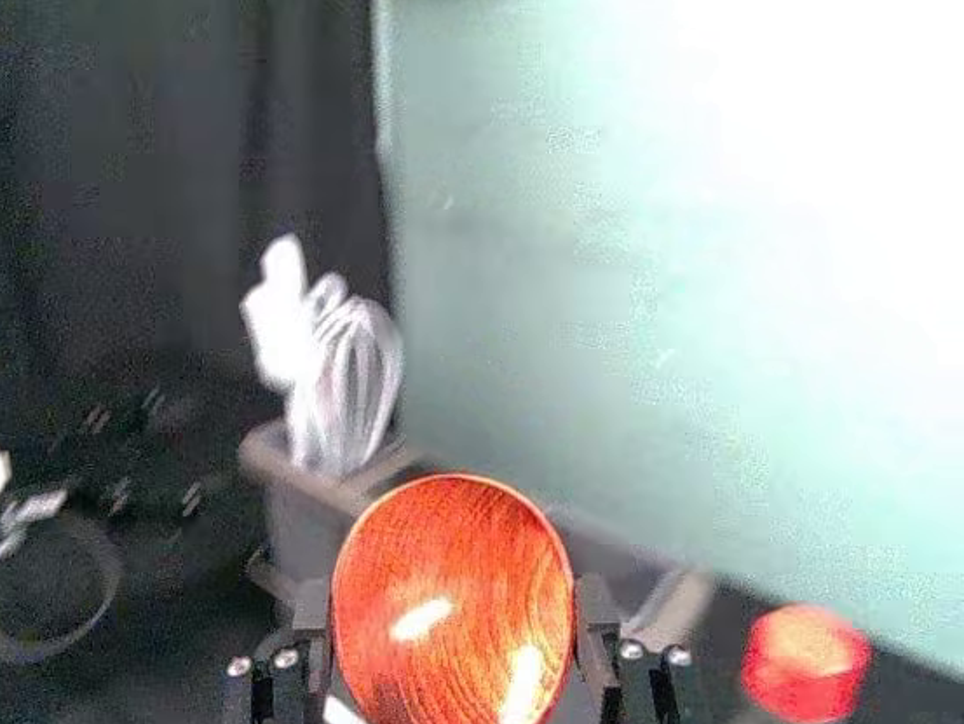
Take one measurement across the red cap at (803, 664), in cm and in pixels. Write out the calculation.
Actual span ~ 4.0 cm
Opposite edges: (787, 721), (820, 609)
Span in pixels = sqrt((820 - 787)**2 + (721 - 609)**2) = 117 px
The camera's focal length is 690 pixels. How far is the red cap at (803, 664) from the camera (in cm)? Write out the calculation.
Distance = focal length * actual span / span in pixels = 690 * 4.0 / 117 = 23.6 cm
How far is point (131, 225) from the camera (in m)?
0.841
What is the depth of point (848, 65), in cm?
61.1
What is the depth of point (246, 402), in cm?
78.6
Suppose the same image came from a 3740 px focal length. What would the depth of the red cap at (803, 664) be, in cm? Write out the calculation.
Distance = focal length * actual span / span in pixels = 3740 * 4.0 / 117 = 127.9 cm
